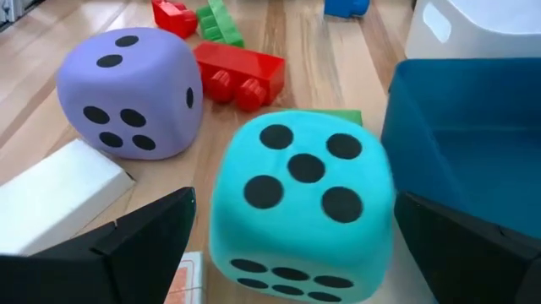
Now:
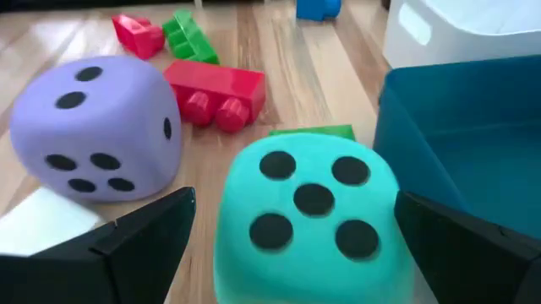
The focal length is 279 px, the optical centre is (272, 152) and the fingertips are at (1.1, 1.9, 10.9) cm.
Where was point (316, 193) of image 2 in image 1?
[309, 163]
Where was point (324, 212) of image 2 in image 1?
[314, 179]
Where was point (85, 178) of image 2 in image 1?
[115, 133]
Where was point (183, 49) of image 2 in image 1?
[213, 32]
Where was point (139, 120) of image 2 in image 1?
[165, 85]
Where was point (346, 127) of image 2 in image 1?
[354, 113]
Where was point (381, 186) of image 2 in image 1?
[371, 161]
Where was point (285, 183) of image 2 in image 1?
[282, 152]
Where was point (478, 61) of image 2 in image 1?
[492, 58]
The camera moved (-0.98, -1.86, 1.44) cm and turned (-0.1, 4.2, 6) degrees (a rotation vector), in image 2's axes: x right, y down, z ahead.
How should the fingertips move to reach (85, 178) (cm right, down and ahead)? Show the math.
Match in image 1: (115, 133)
Lens distortion: small
Without the rotation = (115, 133) rotated by (0.1, -4.2, -6) degrees = (86, 150)
Shift in y = 150 − 178 = -28 px
Pixels from centre = 150 − 152 = -2 px
Depth = (focal length × move down − pixels from centre × move ahead) ÷ shift = (279 × (-1.86) − (-2) × 1.44) ÷ (-28) = (-518.94 − (-2.88)) ÷ (-28) = -516.06 ÷ (-28) = 18.4 cm
Right of the camera = (x − centre x) × depth ÷ focal length = (85 − 272) × 18.4 ÷ 279 = -12.3 cm
Down from the camera = (y − centre y) × depth ÷ focal length = (178 − 152) × 18.4 ÷ 279 = 1.7 cm
From the fingertips = (right, down, depth) − fingertips = (-12.3, 1.7, 18.4) − (1.1, 1.9, 10.9) = (-13.4, -0.2, 7.5) cm
Between the fingers? no
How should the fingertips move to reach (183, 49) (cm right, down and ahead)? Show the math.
Match in image 1: (213, 32)
Lens distortion: small
Without the rotation = (213, 32) rotated by (0.1, -4.2, -6) degrees = (179, 37)
Shift in y = 37 − 49 = -12 px
Pixels from centre = 37 − 152 = -115 px
Depth = (focal length × move down − pixels from centre × move ahead) ÷ shift = (279 × (-1.86) − (-115) × 1.44) ÷ (-12) = (-518.94 − (-165.6)) ÷ (-12) = -353.34 ÷ (-12) = 29.4 cm
Right of the camera = (x − centre x) × depth ÷ focal length = (183 − 272) × 29.4 ÷ 279 = -9.4 cm
Down from the camera = (y − centre y) × depth ÷ focal length = (49 − 152) × 29.4 ÷ 279 = -10.9 cm
From the fingertips = (right, down, depth) − fingertips = (-9.4, -10.9, 29.4) − (1.1, 1.9, 10.9) = (-10.5, -12.8, 18.5) cm
Between the fingers? no
